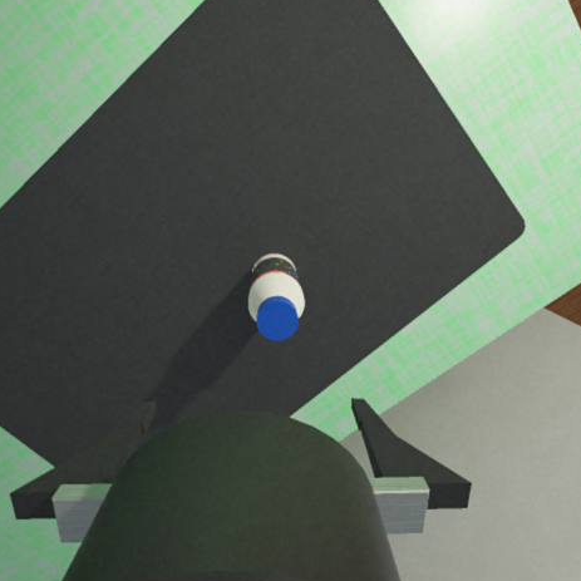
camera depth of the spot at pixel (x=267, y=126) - 13.4 in
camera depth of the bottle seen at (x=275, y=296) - 10.7 in
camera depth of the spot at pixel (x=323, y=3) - 12.3 in
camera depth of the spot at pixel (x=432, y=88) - 13.3 in
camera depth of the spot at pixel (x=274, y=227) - 14.5 in
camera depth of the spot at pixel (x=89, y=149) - 13.2 in
